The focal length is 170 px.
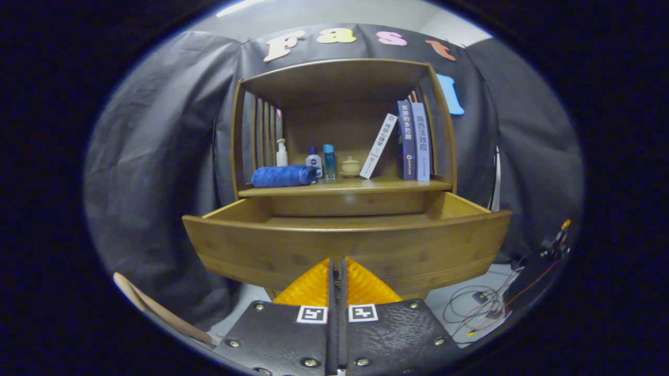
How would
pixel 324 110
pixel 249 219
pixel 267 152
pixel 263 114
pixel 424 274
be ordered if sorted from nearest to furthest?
pixel 424 274 → pixel 249 219 → pixel 263 114 → pixel 267 152 → pixel 324 110

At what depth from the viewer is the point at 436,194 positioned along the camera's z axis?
376mm

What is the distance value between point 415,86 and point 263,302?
0.668 m

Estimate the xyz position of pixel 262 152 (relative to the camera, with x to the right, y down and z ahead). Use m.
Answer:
(-0.252, -0.161, 0.516)

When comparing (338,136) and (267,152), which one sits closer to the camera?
(267,152)

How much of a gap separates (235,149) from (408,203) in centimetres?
49.6

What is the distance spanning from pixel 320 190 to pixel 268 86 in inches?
17.05

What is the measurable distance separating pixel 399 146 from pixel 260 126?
18.22 inches

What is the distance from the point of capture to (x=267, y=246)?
0.164 m

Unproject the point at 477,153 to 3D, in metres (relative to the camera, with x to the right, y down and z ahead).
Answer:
(0.724, -0.248, 0.644)

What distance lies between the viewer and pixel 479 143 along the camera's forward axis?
62.9cm

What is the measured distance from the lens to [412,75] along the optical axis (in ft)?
1.154

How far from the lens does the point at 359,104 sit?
24.56 inches

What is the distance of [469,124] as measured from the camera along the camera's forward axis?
61.1cm

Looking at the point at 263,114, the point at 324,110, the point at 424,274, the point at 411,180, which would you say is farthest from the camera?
the point at 324,110

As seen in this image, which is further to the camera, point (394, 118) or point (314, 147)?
point (314, 147)

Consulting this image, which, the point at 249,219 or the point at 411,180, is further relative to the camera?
the point at 411,180

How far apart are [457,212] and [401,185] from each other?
0.144 m

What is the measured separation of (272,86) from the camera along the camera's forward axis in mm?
416

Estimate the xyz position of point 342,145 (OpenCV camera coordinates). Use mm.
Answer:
(17, -232, 675)

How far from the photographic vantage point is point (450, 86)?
0.574 metres

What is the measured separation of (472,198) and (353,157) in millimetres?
687

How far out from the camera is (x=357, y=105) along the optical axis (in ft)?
2.053
